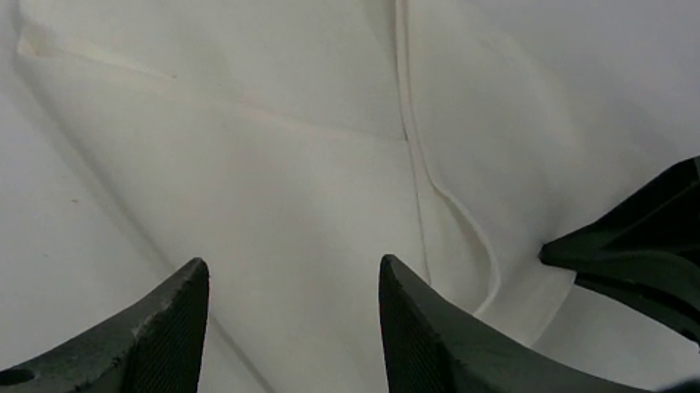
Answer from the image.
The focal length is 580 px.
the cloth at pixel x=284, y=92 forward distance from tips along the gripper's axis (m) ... 0.15
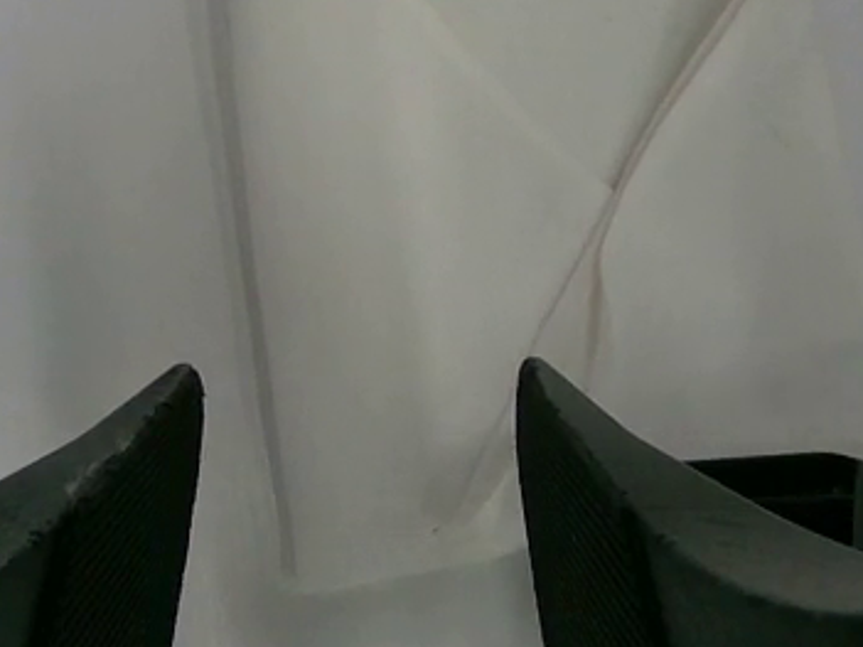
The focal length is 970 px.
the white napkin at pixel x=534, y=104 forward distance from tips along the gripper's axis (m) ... 0.17
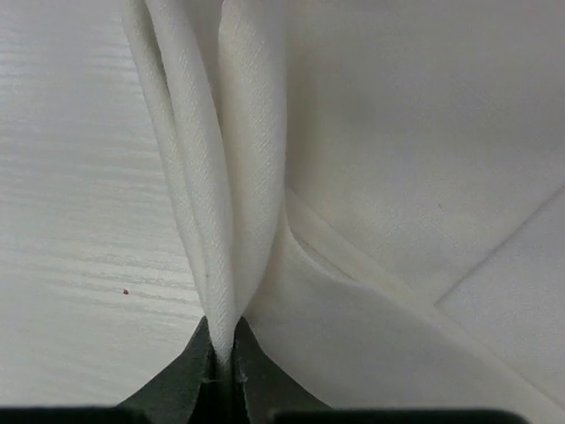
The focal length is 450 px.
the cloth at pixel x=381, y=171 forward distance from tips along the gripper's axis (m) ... 0.04
